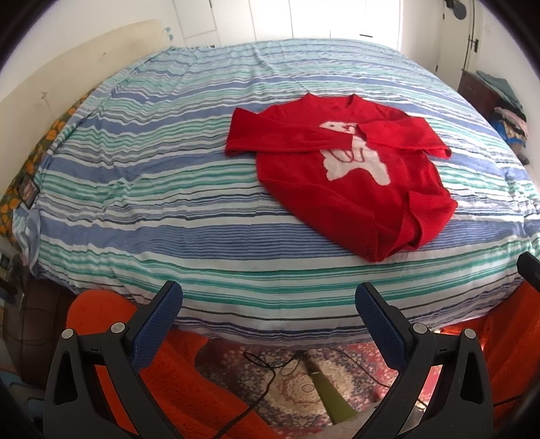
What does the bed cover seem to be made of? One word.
Fabric

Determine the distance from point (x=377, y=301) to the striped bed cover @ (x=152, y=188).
That's roughly 404 millimeters.

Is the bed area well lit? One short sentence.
Yes, the bed area is bright and clearly visible.

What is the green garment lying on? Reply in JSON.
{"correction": "the garment is red, not green", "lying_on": "bed"}

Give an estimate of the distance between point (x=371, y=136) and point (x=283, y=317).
Estimated: 366 millimeters.

